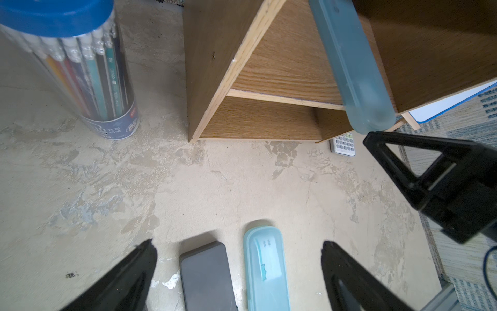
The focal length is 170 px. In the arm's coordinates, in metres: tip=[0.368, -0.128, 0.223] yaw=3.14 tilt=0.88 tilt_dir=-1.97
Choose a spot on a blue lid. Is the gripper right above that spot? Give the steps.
Blue lid: at (59, 18)
Spot straight below the gripper: (185, 225)
Offset right in the picture: about -0.105 m
Offset up in the picture: about 0.111 m
Picture right, in the arm's axes = (cos(yaw), sin(yaw)) = (cos(3.14), sin(3.14)) = (-1.000, 0.002)
Picture up, in the arm's axes = (-sin(yaw), cos(yaw)) = (-0.002, -1.000)
Move = offset right * picture right + offset up * picture up = -0.105 * (-1.000, 0.002) + 0.111 * (-0.002, -1.000) = (0.105, -0.111) m
Goal = tip + move = (0.368, -0.128) + (0.105, -0.111) = (0.473, -0.239) m
Distance to move = sqrt(0.105^2 + (-0.111)^2) = 0.153 m
Lined up (within 0.02 m)? 0.153 >= 0.02, so no
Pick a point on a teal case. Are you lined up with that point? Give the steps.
Teal case: at (268, 296)
Spot straight below the gripper: (185, 225)
Offset right in the picture: about 0.137 m
Offset up in the picture: about -0.104 m
Picture right, in the arm's axes = (cos(yaw), sin(yaw)) = (cos(3.14), sin(3.14)) = (-1.000, 0.002)
Picture up, in the arm's axes = (-sin(yaw), cos(yaw)) = (-0.002, -1.000)
Move = offset right * picture right + offset up * picture up = 0.137 * (-1.000, 0.002) + (-0.104) * (-0.002, -1.000) = (-0.137, 0.104) m
Goal = tip + move = (0.368, -0.128) + (-0.137, 0.104) = (0.231, -0.024) m
Distance to move = sqrt((-0.137)^2 + 0.104^2) = 0.172 m
Lined up (within 0.02 m)? 0.172 >= 0.02, so no
